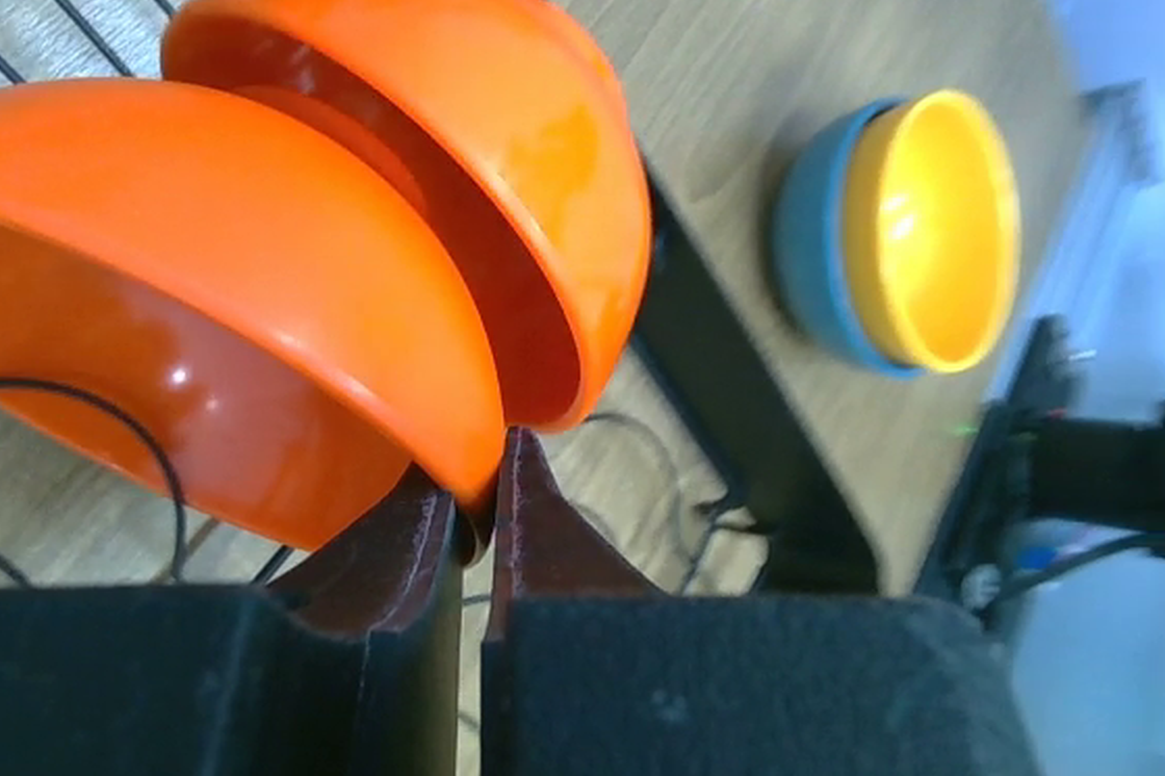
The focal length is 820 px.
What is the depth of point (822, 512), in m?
0.294
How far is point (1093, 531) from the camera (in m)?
0.478
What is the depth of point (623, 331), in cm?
14.0
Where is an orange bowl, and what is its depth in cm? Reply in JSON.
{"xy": [161, 246], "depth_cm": 8.7}
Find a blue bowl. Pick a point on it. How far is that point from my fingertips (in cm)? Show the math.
Where the fingertips would meet: at (484, 443), depth: about 14.9 cm
Blue bowl: at (808, 217), depth: about 31.5 cm
Ahead = object depth - fingertip depth = 31.5 - 14.9 = 16.6 cm
Right of the fingertips: about 11.8 cm
Down from the fingertips: about -6.7 cm
Total distance = sqrt(ahead^2 + right^2 + down^2) = sqrt(16.6^2 + 11.8^2 + (-6.7)^2) = 21.4 cm
